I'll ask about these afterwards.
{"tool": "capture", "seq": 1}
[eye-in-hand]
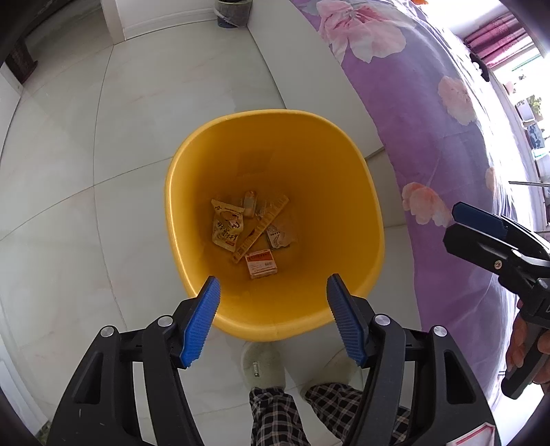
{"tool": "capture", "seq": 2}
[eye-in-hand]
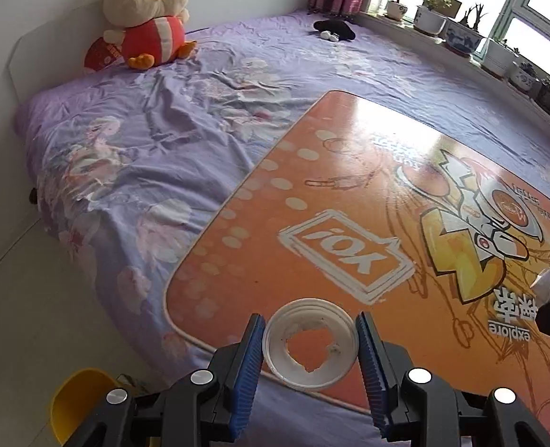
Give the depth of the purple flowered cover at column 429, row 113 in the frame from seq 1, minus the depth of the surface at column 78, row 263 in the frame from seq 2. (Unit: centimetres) -31.4cm
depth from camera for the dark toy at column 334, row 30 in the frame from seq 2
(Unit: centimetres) 130.8cm
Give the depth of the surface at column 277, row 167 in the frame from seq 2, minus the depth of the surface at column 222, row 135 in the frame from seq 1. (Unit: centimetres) 5.0cm
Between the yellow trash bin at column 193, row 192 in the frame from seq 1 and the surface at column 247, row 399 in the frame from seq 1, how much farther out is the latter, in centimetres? 24.0cm
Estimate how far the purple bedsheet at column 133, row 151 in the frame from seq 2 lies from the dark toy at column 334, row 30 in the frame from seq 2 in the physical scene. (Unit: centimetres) 128.4cm
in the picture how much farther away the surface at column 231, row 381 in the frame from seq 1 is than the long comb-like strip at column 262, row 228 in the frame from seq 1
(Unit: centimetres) 8.8cm
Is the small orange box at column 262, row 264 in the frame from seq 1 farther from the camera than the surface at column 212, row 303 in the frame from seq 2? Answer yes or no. yes
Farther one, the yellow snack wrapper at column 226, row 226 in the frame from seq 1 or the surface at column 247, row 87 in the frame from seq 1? the surface at column 247, row 87 in the frame from seq 1
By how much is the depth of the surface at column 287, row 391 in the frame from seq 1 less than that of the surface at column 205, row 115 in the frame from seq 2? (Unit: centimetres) 23.1cm
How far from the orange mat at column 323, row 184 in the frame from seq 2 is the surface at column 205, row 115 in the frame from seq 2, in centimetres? 62.5cm
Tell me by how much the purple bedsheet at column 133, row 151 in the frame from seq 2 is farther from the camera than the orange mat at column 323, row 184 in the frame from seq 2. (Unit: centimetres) 36.7cm
